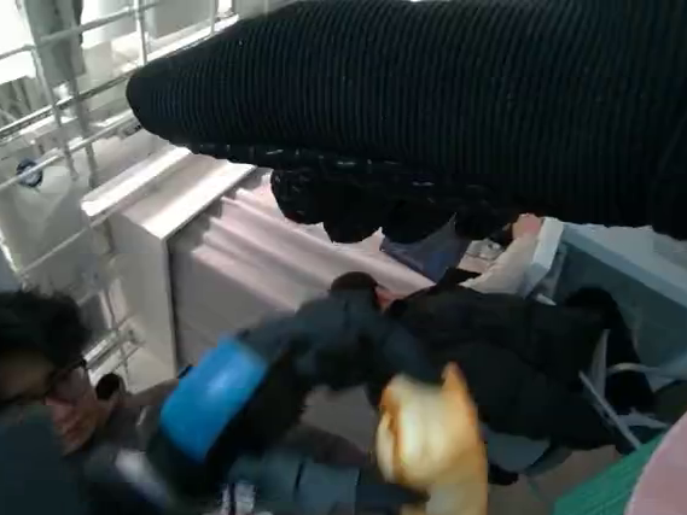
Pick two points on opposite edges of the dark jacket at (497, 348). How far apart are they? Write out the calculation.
True span ≈ 31.0 cm
Edge pixels: (483, 422), (508, 296)
Apparent span = √((508 − 483)² + (422 − 296)²) = 128 px
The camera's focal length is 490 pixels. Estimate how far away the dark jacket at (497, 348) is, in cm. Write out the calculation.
Depth = focal length × true span ÷ apparent span = 490 × 31.0 ÷ 128 = 118.7 cm
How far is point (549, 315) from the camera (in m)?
1.164
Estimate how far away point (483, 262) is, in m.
1.883
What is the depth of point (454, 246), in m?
1.929
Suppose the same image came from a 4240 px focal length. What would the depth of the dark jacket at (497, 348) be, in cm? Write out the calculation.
Depth = focal length × true span ÷ apparent span = 4240 × 31.0 ÷ 128 = 1026.9 cm
